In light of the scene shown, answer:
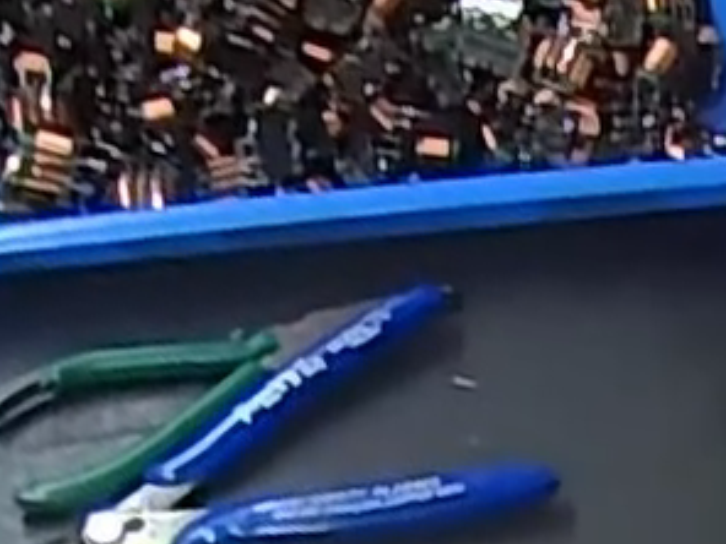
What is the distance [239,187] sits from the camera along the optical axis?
18.73 inches

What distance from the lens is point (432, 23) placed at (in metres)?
0.506

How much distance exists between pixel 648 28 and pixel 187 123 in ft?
0.470

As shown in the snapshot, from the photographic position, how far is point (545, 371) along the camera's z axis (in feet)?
1.430

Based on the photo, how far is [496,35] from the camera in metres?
0.487

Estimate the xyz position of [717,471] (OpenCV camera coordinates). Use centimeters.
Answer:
(9.0, 5.1, 40.6)

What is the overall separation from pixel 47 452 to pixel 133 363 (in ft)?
0.105

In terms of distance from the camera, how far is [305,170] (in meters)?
0.474

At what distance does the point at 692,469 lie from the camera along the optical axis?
407 mm

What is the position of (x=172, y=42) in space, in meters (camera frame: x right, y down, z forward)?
(-0.055, -0.068, 0.486)

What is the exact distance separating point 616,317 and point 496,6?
10.7cm

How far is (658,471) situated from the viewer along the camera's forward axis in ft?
1.337

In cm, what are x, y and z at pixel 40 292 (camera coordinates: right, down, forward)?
(-9.1, 0.6, 48.1)

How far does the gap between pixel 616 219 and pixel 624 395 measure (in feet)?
0.250

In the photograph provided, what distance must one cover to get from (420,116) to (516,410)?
105mm

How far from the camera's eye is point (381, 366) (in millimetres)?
433

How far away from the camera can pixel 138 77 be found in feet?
1.620
